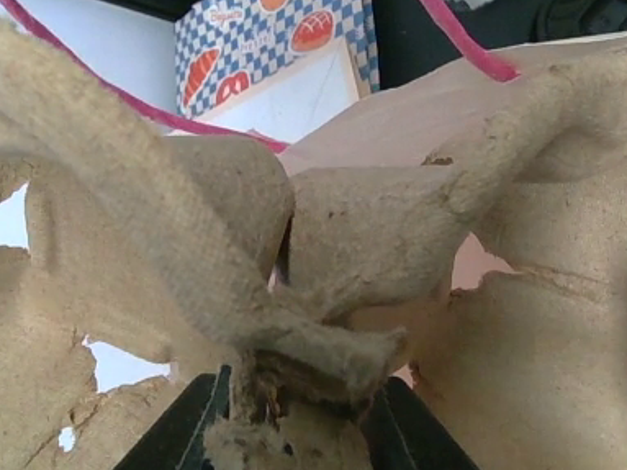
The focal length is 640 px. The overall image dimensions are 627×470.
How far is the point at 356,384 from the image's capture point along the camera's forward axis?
86 mm

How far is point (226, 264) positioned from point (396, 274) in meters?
0.024

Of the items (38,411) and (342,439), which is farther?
(38,411)

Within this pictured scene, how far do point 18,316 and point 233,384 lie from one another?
0.225 ft

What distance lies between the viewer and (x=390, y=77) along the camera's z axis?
1.638 ft

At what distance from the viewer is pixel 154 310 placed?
0.128 meters

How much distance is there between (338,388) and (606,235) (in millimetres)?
69

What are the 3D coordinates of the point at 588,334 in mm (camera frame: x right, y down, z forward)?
(55, 20, 132)

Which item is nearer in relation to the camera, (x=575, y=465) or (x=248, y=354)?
(x=248, y=354)

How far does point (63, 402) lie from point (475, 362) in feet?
0.281

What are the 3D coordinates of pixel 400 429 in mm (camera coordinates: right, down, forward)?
(10, 22, 76)

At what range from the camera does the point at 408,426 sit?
0.077 meters

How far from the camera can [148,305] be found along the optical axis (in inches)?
5.03

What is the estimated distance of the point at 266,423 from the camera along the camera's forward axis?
0.083 meters

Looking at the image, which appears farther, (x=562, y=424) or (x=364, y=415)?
(x=562, y=424)

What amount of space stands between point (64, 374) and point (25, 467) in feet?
0.061

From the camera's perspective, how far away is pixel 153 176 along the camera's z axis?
0.076 metres

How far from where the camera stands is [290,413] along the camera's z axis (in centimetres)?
8.5

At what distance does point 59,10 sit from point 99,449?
0.641m

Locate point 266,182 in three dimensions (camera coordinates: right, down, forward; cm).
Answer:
(-0.7, -0.8, 9.6)

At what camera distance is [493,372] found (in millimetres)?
137
